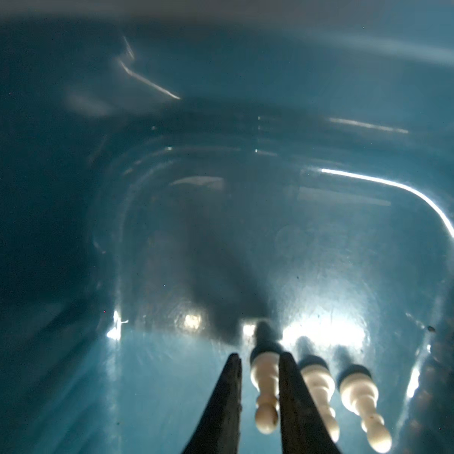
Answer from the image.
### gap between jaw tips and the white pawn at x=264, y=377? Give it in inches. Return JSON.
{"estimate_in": 0.3}

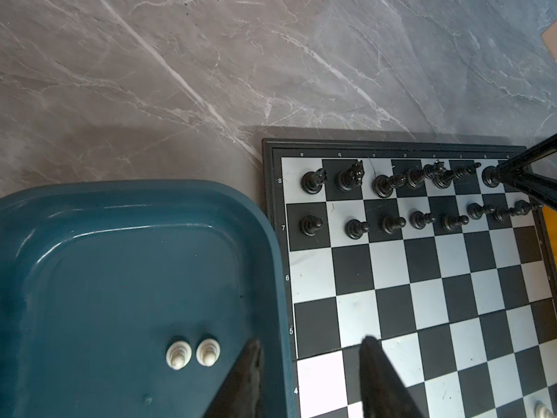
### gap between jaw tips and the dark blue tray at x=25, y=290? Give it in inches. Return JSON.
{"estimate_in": 7.9}

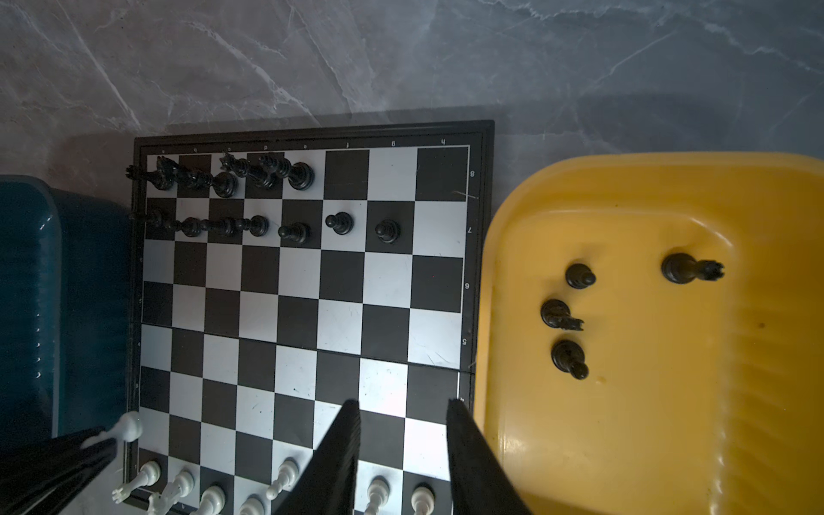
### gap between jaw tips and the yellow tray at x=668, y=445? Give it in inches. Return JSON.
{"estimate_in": 7.9}

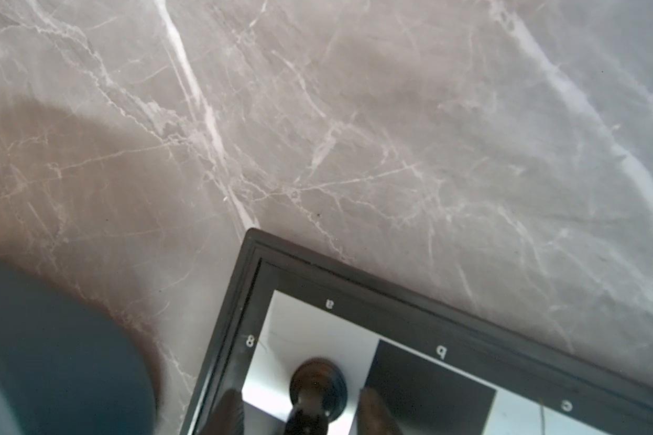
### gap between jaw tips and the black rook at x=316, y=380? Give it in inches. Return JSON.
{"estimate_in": 0.5}

